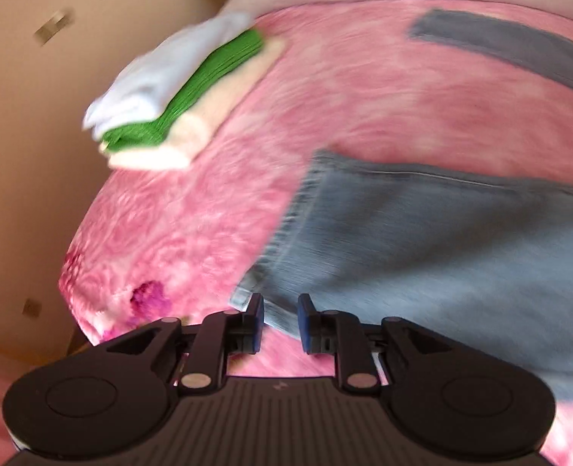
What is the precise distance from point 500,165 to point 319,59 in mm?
316

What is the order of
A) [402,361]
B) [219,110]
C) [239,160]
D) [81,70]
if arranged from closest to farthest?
[402,361]
[239,160]
[219,110]
[81,70]

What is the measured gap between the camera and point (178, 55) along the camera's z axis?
0.28m

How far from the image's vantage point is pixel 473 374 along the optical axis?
0.05 meters

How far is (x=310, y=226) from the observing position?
0.713ft

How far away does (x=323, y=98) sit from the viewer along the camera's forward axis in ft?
1.02

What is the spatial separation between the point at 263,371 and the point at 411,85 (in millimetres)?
320

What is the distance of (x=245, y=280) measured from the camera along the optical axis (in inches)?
8.62

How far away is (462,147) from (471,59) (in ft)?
0.58

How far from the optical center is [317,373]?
166mm

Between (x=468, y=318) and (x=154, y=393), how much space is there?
0.537ft

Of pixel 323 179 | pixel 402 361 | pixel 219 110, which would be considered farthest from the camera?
pixel 219 110

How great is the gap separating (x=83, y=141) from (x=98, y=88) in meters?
0.25

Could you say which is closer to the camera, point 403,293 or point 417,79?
point 403,293

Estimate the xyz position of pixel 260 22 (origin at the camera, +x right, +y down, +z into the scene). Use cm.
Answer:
(-6.5, -55.2, 58.8)

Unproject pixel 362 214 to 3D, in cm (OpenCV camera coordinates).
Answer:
(5.7, -1.4, 20.5)

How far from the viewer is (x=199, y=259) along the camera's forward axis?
9.89 inches

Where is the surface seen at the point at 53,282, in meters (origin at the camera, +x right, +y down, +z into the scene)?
(-1.037, 0.221, 0.922)

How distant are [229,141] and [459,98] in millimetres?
274

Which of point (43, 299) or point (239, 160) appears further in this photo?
point (43, 299)

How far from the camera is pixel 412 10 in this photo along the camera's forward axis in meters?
0.39

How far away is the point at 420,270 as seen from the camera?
16.6 centimetres

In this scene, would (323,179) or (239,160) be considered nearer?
(323,179)
